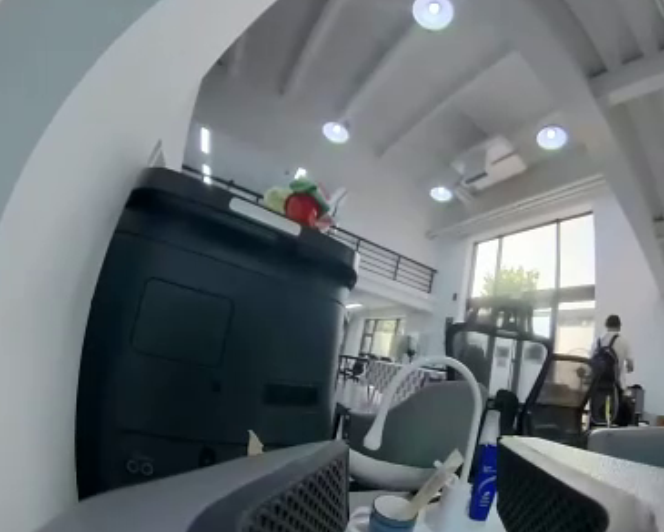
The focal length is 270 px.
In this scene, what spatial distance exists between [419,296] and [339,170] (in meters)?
3.652

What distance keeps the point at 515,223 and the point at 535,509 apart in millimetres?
6878

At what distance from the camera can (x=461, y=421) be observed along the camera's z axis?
2.080 ft

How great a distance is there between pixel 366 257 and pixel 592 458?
655.3cm

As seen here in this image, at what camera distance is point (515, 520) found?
0.168 ft

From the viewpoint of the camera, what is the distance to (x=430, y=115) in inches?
190.77

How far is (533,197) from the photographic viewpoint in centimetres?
450.8

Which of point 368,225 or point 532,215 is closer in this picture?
point 532,215

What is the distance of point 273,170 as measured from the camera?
6.075 metres

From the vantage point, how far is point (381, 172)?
21.283ft

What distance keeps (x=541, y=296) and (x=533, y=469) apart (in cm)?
602.5

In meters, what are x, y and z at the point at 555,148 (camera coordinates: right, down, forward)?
(3.926, -2.397, 3.819)

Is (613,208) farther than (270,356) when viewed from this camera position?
Yes

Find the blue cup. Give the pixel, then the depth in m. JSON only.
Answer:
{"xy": [390, 525], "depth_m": 0.308}

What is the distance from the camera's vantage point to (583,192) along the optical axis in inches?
146.93

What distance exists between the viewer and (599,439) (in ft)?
0.312

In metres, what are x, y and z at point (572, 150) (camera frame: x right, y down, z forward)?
(4.466, -2.528, 3.877)

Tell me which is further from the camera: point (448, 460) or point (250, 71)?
point (250, 71)
